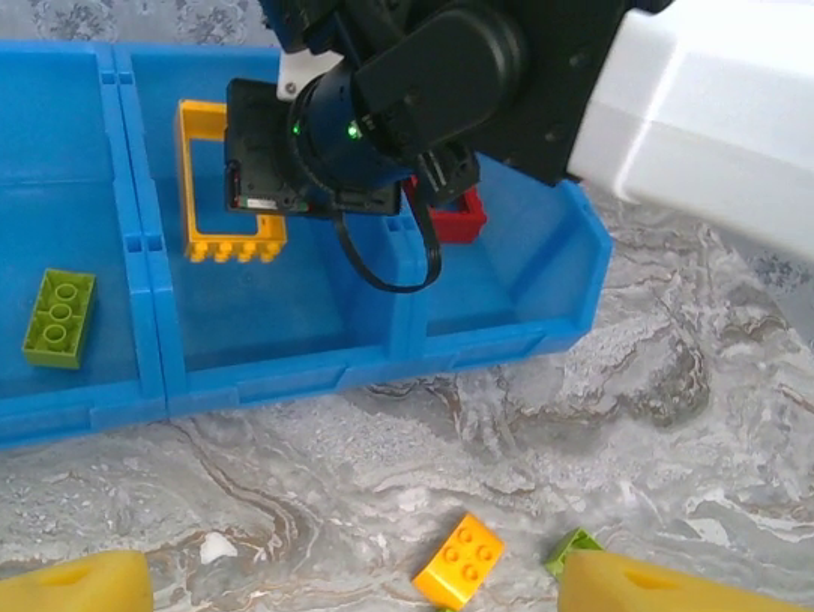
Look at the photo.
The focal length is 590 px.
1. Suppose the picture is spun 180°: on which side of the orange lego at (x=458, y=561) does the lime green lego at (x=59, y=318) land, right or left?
right
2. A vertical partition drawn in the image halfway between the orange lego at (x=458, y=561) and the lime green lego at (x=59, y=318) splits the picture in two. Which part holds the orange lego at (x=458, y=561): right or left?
right
